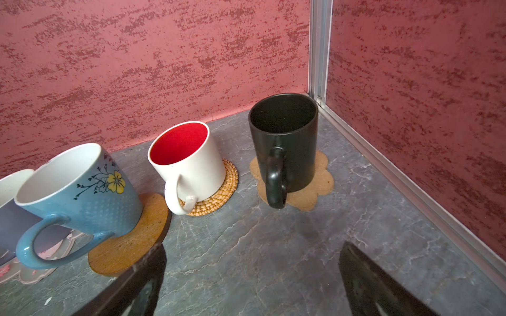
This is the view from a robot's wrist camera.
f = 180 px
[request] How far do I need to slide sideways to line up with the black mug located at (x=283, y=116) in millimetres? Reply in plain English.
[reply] The left-right offset of the black mug located at (x=283, y=116) with respect to the end effector is 46 mm right.
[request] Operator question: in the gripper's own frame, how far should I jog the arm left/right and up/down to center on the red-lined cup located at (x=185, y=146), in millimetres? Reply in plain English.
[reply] To line the gripper up with the red-lined cup located at (x=185, y=146) in its own frame, it should move 102 mm left and 25 mm down.
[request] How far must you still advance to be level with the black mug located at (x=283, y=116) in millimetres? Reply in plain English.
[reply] The black mug located at (x=283, y=116) lies ahead of the gripper tips, along the gripper axis, by 182 mm.
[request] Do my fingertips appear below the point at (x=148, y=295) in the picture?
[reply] No.
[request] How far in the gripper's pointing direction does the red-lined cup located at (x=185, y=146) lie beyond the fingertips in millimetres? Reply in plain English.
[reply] To be level with the red-lined cup located at (x=185, y=146), the gripper must still advance 189 mm.
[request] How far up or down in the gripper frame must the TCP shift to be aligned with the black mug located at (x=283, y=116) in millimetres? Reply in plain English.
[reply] The up/down move of the end effector in its own frame that lines it up with the black mug located at (x=283, y=116) is 21 mm up.
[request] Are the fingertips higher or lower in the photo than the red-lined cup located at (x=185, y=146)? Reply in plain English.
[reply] In the photo, the fingertips appear lower than the red-lined cup located at (x=185, y=146).
